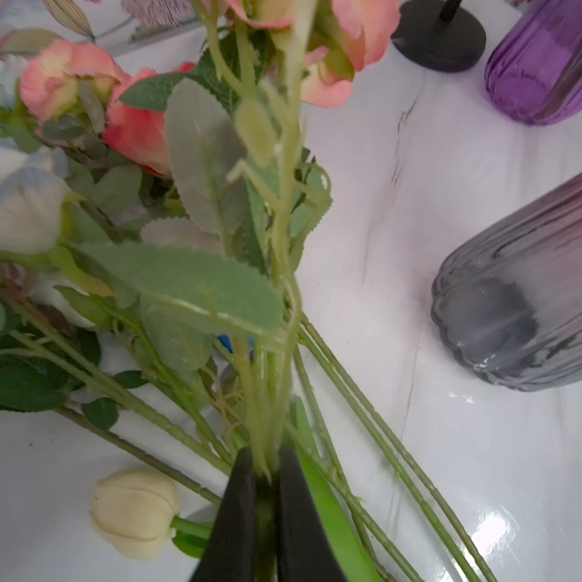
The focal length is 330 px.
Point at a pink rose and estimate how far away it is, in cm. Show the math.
Location: (67, 61)
Edge pixels: (31, 113), (103, 49)
Size in pixels = sqrt((103 - 31)**2 + (113 - 49)**2) = 96 px
Real size ~ 6.4 cm
Depth = focal length * real size / size in pixels = 330 * 6.4 / 96 = 22.0 cm
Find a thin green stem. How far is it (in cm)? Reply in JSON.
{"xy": [465, 536], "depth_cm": 18.9}
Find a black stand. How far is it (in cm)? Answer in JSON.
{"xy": [439, 37], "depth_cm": 36.4}
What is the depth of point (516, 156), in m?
0.322
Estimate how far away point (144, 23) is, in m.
0.356
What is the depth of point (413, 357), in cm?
23.2
